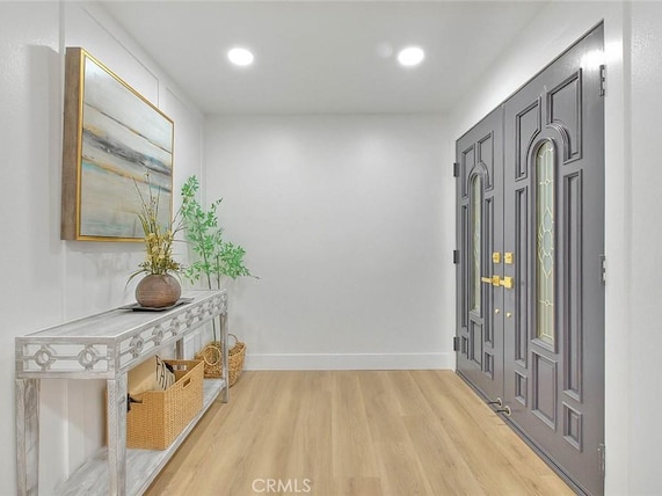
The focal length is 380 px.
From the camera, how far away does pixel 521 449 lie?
7.01ft

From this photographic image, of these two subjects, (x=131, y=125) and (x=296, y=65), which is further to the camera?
(x=296, y=65)

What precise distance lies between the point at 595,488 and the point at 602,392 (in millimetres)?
435

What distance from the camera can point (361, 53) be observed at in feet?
7.90

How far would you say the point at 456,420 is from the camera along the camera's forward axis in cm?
249

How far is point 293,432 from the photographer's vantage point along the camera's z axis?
7.66ft

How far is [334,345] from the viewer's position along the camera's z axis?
3.54m

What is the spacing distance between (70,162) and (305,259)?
84.3 inches

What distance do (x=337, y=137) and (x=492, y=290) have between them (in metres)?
1.91

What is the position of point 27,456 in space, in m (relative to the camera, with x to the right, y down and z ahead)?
(-1.14, 0.78, 1.42)

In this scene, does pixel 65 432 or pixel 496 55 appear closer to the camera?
pixel 65 432

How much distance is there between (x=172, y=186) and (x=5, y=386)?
160 centimetres

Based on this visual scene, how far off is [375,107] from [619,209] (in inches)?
89.5

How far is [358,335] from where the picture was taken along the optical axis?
3.55 metres

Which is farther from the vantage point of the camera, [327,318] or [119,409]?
[327,318]

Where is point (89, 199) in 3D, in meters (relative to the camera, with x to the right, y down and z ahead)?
(-1.12, -0.22, 1.74)

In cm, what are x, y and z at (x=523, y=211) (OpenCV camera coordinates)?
(113, -22, 223)

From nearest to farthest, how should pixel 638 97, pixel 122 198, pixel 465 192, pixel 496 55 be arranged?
pixel 638 97 < pixel 122 198 < pixel 496 55 < pixel 465 192

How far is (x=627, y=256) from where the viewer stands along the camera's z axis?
1450mm

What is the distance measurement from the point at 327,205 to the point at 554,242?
6.66 feet

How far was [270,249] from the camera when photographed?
3.53 meters

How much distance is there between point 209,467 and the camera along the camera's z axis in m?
1.98

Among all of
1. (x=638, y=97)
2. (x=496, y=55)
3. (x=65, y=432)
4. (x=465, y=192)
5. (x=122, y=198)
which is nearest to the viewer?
(x=638, y=97)
